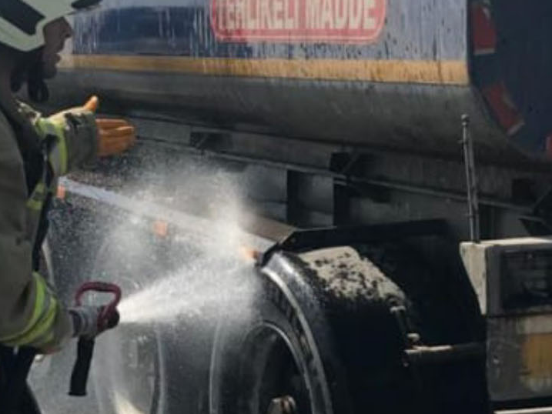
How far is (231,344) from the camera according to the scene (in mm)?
4913

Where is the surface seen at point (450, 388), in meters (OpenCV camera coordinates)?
(0.49, 0.51, 4.06)

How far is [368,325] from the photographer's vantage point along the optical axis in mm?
4164

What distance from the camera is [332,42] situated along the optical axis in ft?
14.1

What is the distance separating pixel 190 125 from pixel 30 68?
2911mm

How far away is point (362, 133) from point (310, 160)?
0.74 metres

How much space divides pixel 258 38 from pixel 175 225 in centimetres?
109

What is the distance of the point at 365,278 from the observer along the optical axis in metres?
4.30

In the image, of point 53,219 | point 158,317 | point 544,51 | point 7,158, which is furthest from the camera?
point 53,219

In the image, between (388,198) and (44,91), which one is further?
(388,198)

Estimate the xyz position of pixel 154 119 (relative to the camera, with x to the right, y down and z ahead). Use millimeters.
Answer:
(-536, -385, 6356)

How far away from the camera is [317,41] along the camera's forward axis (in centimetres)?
437

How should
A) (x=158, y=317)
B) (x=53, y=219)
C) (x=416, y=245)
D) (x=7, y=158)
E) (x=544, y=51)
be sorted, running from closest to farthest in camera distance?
(x=7, y=158) < (x=544, y=51) < (x=416, y=245) < (x=158, y=317) < (x=53, y=219)

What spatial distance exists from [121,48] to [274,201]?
3.25 ft

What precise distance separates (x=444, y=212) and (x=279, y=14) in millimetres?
814

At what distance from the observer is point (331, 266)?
14.3 ft

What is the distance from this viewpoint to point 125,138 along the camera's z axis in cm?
357

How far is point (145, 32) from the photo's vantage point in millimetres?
5679

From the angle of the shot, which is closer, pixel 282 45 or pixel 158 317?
pixel 282 45

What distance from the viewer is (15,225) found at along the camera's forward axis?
111 inches

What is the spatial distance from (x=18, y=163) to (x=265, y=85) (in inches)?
79.9

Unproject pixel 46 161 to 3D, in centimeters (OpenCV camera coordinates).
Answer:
(-50, -10, 311)

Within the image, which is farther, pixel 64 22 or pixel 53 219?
pixel 53 219
